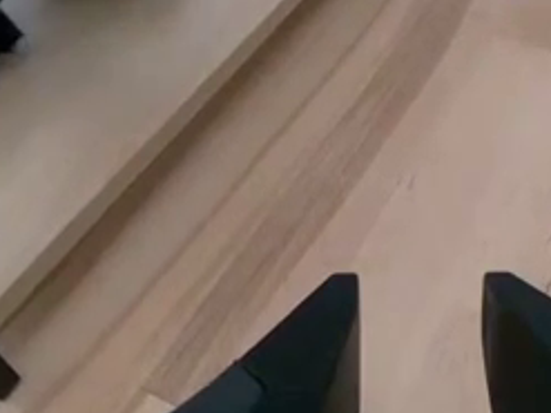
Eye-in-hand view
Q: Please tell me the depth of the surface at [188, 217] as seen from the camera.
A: 34.7 centimetres
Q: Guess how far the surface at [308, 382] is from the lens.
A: 7.1 centimetres
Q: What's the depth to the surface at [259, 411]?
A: 6.6 centimetres
